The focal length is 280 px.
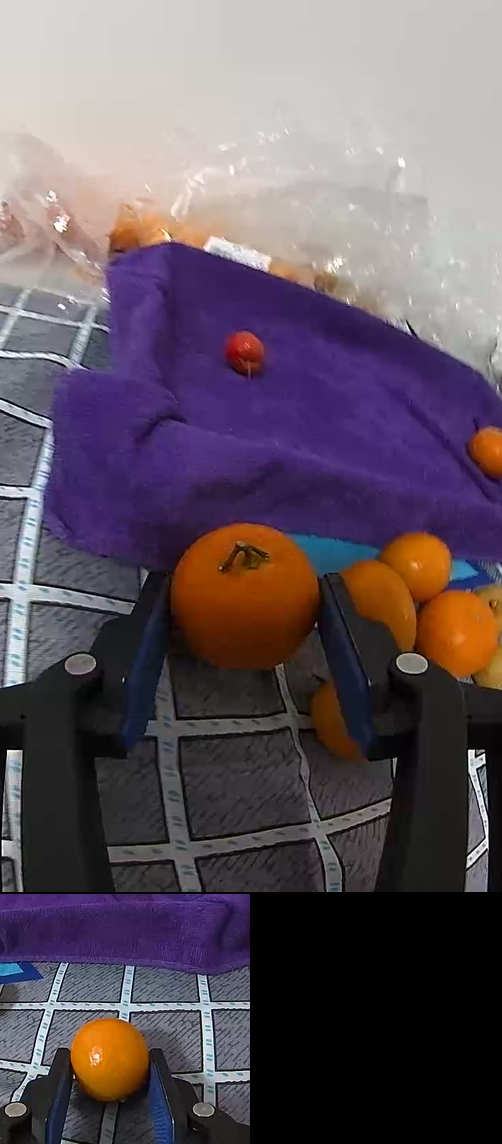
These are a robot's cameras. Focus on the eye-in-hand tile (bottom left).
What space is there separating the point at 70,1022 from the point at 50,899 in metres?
0.127

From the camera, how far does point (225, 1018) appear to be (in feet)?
0.450

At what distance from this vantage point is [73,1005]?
154 mm

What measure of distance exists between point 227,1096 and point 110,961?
10.1 centimetres

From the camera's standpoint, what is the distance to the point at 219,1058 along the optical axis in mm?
125

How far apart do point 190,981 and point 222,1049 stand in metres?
0.046

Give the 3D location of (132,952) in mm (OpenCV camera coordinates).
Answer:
(5, -38, 161)

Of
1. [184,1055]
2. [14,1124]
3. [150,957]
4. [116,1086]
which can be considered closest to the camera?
[14,1124]

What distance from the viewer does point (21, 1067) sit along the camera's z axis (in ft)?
0.443

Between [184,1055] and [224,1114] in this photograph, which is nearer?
[224,1114]

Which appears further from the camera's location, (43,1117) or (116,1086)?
(116,1086)

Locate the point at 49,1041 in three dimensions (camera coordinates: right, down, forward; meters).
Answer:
(-0.039, 0.012, 0.143)

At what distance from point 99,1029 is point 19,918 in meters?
0.095

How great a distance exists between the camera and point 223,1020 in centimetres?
13.7

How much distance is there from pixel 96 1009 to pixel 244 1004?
79mm

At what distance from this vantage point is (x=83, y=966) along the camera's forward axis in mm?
171

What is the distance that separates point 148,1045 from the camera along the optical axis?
135mm

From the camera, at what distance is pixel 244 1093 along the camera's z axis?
11.3cm

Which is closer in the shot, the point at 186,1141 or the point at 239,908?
the point at 186,1141

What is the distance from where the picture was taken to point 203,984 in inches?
6.01

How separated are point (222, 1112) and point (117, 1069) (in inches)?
1.68

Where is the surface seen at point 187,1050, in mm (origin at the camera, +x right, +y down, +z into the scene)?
(29, 15, 130)

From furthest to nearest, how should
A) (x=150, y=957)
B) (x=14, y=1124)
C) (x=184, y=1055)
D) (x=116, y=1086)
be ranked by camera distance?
(x=150, y=957) > (x=184, y=1055) > (x=116, y=1086) > (x=14, y=1124)
